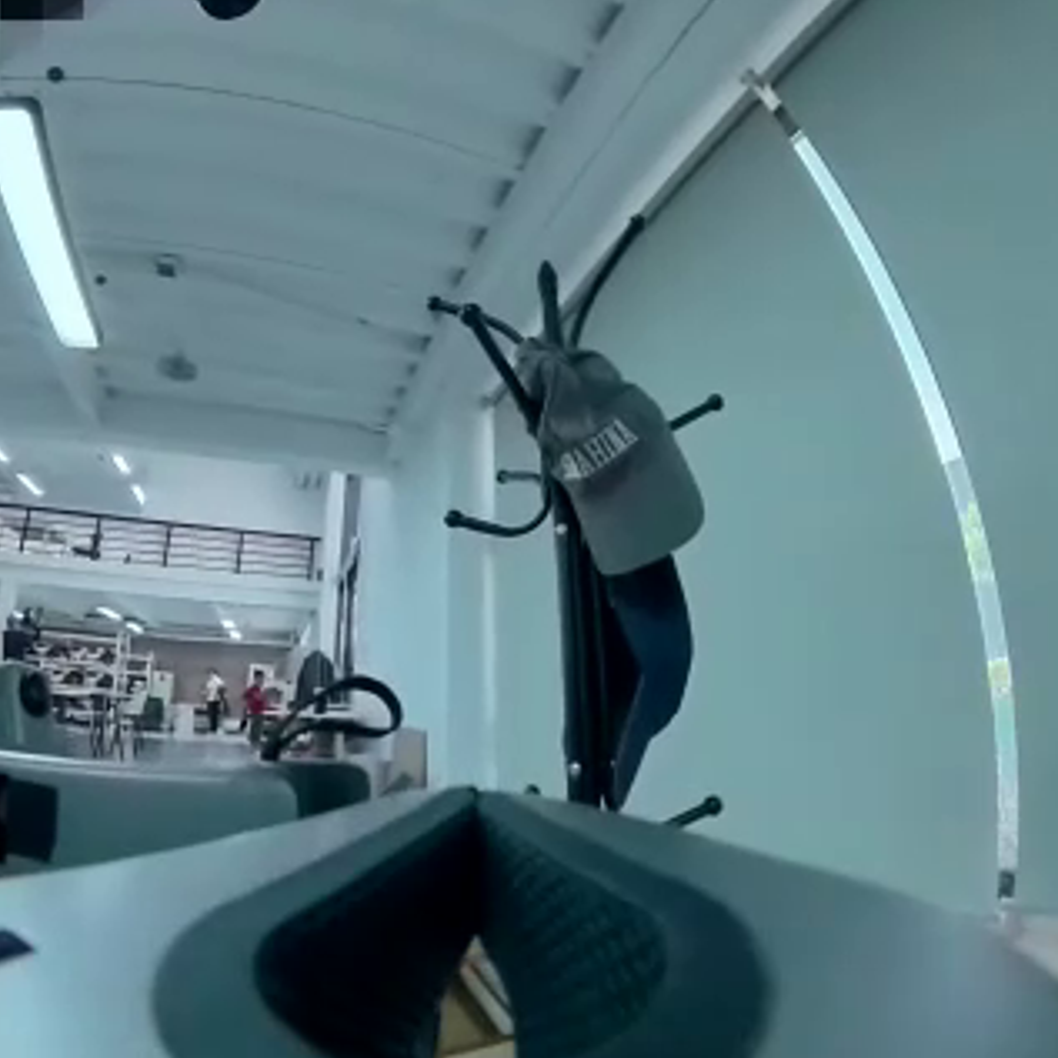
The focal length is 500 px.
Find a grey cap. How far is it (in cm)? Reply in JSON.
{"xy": [605, 438], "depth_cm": 42.1}
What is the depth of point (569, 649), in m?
0.505
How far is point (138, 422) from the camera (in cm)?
263.8
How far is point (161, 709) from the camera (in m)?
2.967
